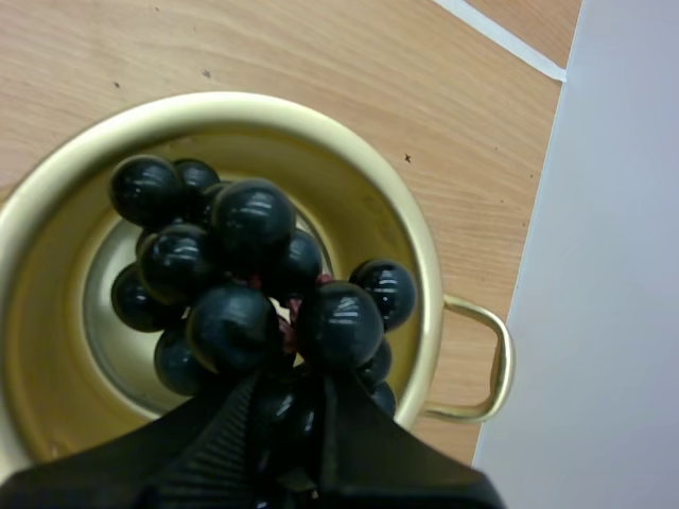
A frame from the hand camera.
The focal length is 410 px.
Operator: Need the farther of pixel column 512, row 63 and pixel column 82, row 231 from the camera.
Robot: pixel column 512, row 63
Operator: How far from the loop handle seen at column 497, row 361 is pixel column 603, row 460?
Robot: about 10.9 centimetres
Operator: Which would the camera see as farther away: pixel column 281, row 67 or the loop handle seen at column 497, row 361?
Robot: pixel column 281, row 67
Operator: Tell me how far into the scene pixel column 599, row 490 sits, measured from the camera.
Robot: about 21.8 centimetres
